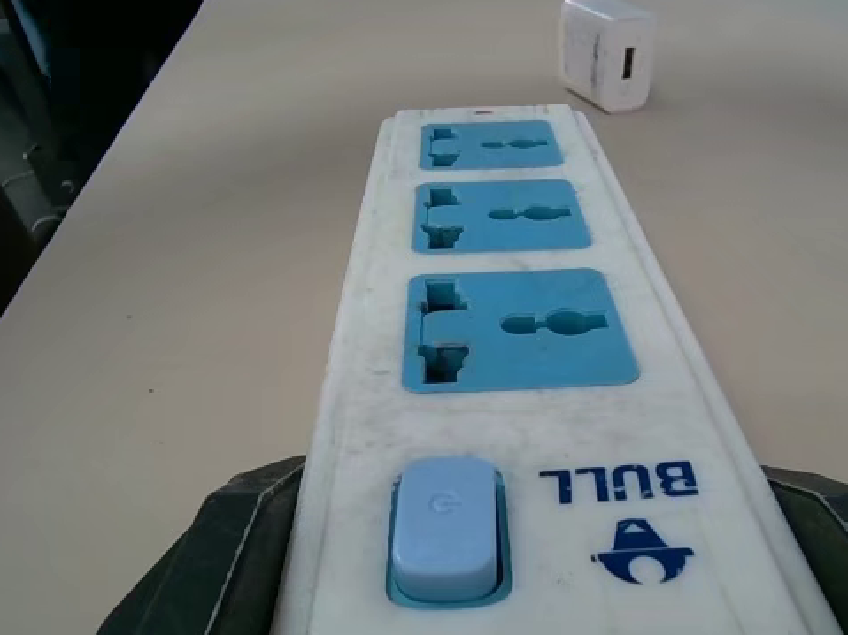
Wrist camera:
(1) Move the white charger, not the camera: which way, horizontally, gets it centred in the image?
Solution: Left
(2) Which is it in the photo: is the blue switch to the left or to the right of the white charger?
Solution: Left
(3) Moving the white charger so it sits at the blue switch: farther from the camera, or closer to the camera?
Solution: Closer
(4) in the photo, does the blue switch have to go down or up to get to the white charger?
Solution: Up
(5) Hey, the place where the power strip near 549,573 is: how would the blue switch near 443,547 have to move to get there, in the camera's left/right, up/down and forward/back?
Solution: Right: 10 millimeters, down: 3 millimeters, forward: 0 millimeters
